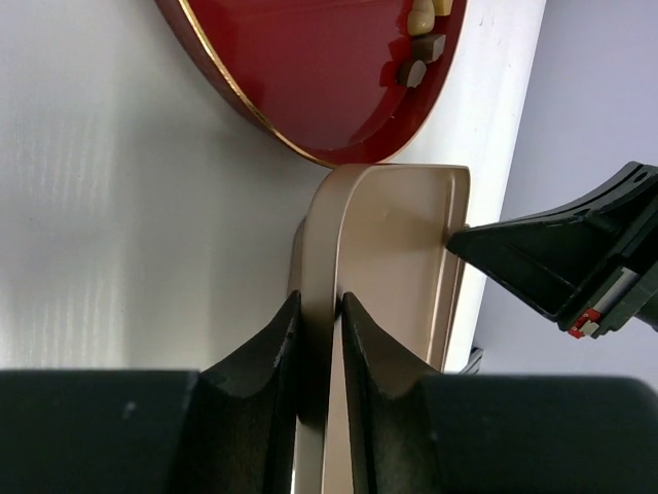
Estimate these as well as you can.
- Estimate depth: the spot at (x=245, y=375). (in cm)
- Its depth is about 7.4 cm.
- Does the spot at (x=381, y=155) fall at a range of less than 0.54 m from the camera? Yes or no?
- yes
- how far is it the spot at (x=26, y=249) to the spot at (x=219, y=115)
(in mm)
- About 96 mm apart.
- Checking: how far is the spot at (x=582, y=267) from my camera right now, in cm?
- The camera is 23.4 cm from the spot at (x=582, y=267).
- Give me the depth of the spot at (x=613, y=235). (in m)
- About 0.223 m from the camera.
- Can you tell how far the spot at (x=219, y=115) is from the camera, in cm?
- 18.7 cm or so.
